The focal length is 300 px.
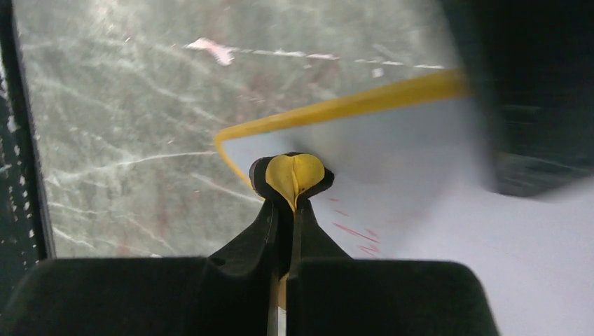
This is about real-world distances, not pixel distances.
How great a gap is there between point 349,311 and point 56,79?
0.849ft

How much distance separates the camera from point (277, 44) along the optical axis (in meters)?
0.232

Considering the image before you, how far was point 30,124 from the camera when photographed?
0.210 metres

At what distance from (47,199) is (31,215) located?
17mm

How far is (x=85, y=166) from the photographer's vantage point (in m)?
0.225

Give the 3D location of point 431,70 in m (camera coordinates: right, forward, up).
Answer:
(0.114, 0.267, 0.085)

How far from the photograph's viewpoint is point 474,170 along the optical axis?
3.70 inches

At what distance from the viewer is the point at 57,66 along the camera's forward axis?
8.05 inches

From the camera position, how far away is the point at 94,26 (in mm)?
203

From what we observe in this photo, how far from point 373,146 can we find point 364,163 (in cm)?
1.3

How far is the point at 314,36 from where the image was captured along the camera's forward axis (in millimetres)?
236

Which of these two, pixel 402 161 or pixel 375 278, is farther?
pixel 402 161

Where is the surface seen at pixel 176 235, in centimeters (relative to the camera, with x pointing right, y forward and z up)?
(-10.6, 25.5, -5.8)

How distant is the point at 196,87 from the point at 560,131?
22.0 centimetres

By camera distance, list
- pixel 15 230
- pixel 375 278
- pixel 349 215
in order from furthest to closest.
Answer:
pixel 15 230
pixel 349 215
pixel 375 278

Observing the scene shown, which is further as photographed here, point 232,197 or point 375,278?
point 232,197

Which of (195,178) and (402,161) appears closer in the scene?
(402,161)

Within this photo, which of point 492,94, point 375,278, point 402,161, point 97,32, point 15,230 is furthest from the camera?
point 15,230

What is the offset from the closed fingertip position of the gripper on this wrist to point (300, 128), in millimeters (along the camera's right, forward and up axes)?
(5, -12, 36)

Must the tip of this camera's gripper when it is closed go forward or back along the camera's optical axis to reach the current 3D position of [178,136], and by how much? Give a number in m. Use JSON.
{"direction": "forward", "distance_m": 0.085}

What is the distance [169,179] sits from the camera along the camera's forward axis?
9.50 inches

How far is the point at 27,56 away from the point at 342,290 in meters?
0.266

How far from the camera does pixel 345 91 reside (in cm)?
25.4

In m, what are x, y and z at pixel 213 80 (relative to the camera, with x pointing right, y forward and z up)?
(-0.067, 0.229, 0.065)

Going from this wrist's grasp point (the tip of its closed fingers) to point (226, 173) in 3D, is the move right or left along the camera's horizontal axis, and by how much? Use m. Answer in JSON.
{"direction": "left", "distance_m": 0.057}

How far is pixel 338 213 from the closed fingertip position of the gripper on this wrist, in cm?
3.1

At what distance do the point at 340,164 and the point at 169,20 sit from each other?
169mm
